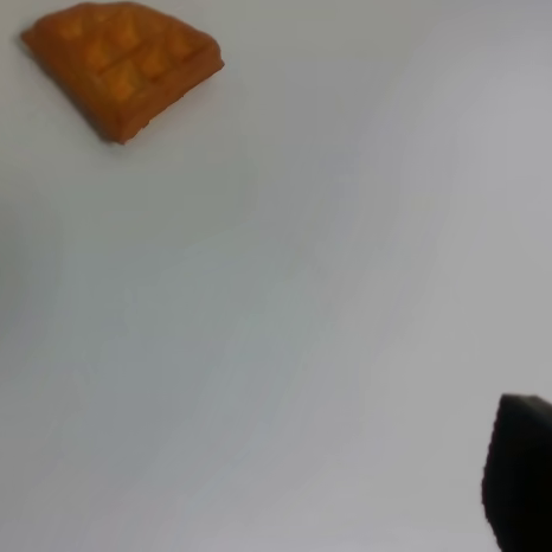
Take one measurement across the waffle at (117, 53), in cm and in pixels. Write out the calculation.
Real size ≈ 7.4 cm
Edge pixels: (66, 94), (166, 14)
Size in the image = √((166 − 66)² + (94 − 14)²) = 128 px
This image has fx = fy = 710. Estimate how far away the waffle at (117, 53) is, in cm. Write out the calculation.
Depth = focal length × real size ÷ size in the image = 710 × 7.4 ÷ 128 = 41.0 cm
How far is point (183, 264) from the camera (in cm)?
41.1
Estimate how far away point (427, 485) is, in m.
0.406
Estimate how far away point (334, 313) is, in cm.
42.1
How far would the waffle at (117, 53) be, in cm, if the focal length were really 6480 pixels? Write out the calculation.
Depth = focal length × real size ÷ size in the image = 6480 × 7.4 ÷ 128 = 374.6 cm
